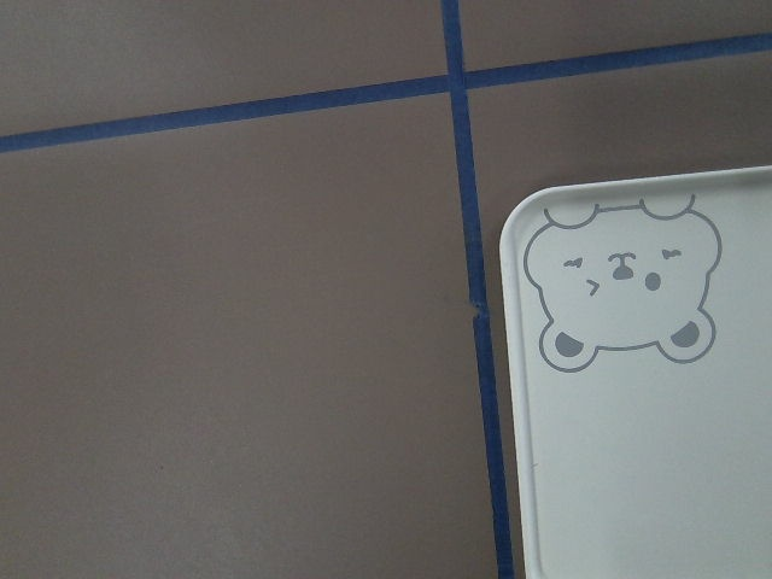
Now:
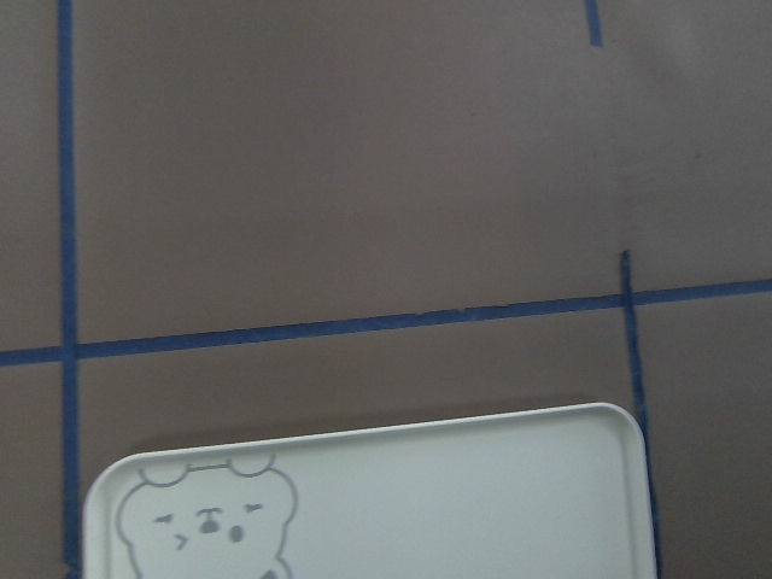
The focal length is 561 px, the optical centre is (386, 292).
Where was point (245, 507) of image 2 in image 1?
[662, 253]
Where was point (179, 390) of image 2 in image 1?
[581, 121]
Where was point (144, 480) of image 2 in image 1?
[550, 221]
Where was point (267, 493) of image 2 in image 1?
[686, 239]
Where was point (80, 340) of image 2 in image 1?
[467, 68]
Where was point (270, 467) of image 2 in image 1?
[689, 209]
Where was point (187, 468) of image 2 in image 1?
[596, 209]
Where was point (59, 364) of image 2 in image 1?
[448, 96]
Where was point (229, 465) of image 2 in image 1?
[643, 206]
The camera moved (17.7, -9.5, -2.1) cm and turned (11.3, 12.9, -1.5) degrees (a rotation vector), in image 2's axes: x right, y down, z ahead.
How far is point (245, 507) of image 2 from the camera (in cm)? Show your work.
Match in image 1: (662, 253)
Lens distortion: small
With the camera's turn undone = (662, 253) rotated by (-11.3, -12.9, 1.5) degrees = (519, 368)
Parallax in x = 519 - 245 = 274 px
Pixels from centre = 519 - 386 = 133 px
Depth = (focal length * move right - pixels from centre * move ahead) / parallax = (561 * 17.7 - 133 * (-2.1)) / 274 = (9929.7 - (-279.3)) / 274 = 10209 / 274 = 37.3 cm
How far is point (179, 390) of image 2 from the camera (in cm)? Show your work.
Match in image 1: (581, 121)
Lens distortion: small
With the camera's turn undone = (581, 121) rotated by (-11.3, -12.9, 1.5) degrees = (445, 245)
Parallax in x = 445 - 179 = 266 px
Pixels from centre = 445 - 386 = 59 px
Depth = (focal length * move right - pixels from centre * move ahead) / parallax = (561 * 17.7 - 59 * (-2.1)) / 266 = (9929.7 - (-123.9)) / 266 = 10053.6 / 266 = 37.8 cm
